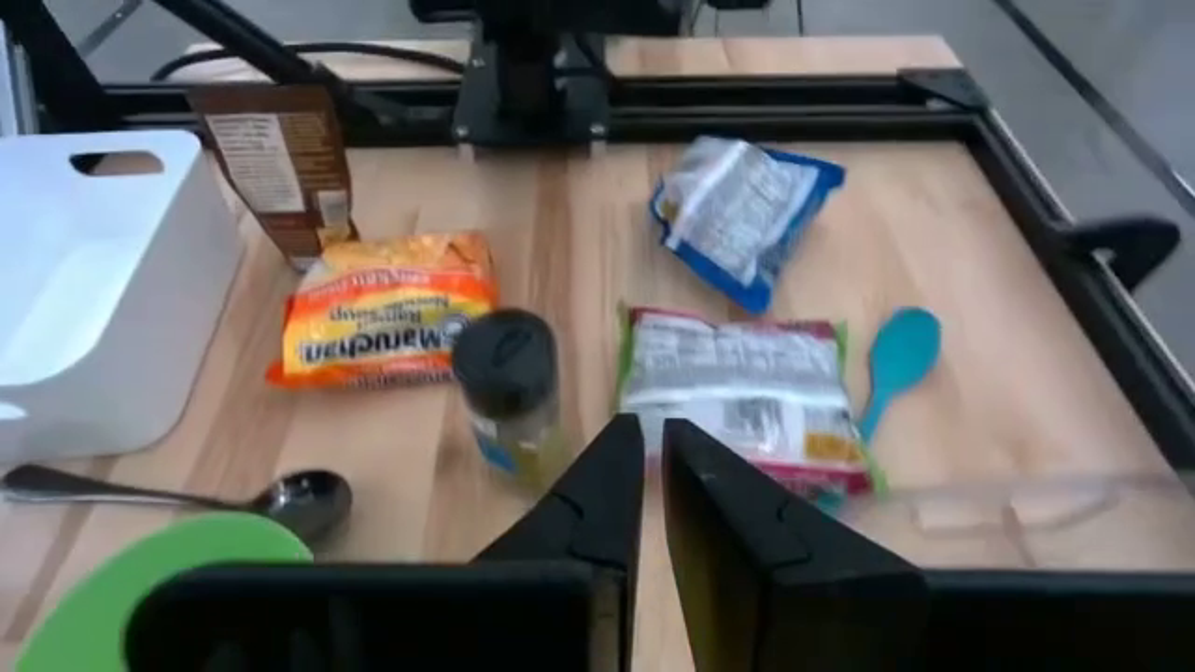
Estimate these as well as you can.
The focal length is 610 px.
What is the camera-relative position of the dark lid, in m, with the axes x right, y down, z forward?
[-0.038, 0.005, 0.248]
